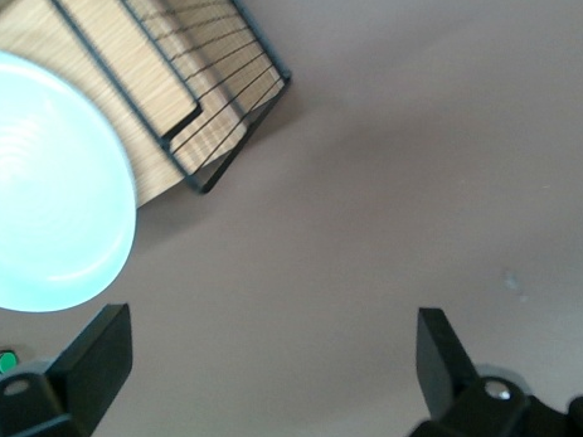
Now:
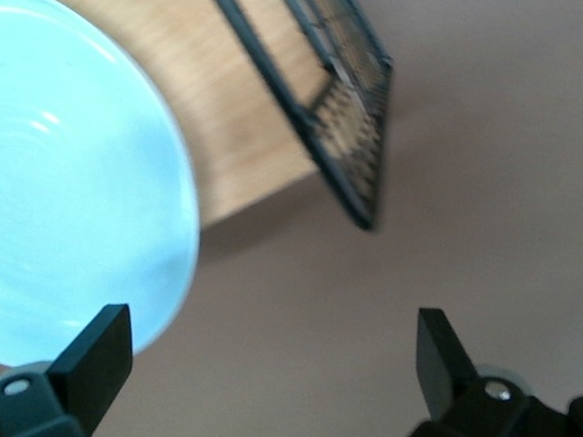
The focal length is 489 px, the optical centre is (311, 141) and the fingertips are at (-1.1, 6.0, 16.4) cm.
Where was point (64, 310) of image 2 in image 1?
[56, 269]
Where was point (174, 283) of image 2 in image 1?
[124, 245]
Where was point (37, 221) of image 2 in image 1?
[28, 208]
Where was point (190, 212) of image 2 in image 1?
[131, 195]
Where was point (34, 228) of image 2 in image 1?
[27, 213]
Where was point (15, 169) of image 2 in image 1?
[9, 174]
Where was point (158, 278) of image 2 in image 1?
[114, 243]
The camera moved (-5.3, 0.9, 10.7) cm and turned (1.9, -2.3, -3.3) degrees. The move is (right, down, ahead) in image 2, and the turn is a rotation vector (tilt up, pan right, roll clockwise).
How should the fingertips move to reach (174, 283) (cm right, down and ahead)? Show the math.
In image 1: (124, 245)
Lens distortion: small
Without the rotation = (124, 245) rotated by (-1.9, 2.3, 3.3) degrees = (139, 250)
Shift in x = 139 - 174 = -35 px
Pixels from centre = 139 - 311 = -172 px
Depth = (focal length · move right - pixels from centre · move ahead) / shift = (489 · (-5.3) - (-172) · 10.7) / (-35) = (-2591.7 - (-1840.4)) / (-35) = -751.3 / (-35) = 21.5 cm
Right of the camera = (x - centre x) · depth / focal length = (174 - 311) · 21.5 / 489 = -6.0 cm
Down from the camera = (y - centre y) · depth / focal length = (283 - 141) · 21.5 / 489 = 6.2 cm
Offset = (right, down, depth) - fingertips = (-6.0, 6.2, 21.5) - (-1.1, 6.0, 16.4) = (-4.9, 0.2, 5.1) cm
Between the fingers? no
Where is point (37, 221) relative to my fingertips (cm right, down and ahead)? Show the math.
In image 1: (28, 208)
Lens distortion: small, but the parallax is too slight for a reliable depth
Depth ≈ 23.1 cm
Right of the camera ≈ -13.1 cm
Down from the camera ≈ 3.8 cm
Offset = (right, down, depth) - fingertips = (-13.1, 3.8, 23.1) - (-1.1, 6.0, 16.4) = (-12.0, -2.2, 6.7) cm
Between the fingers? no
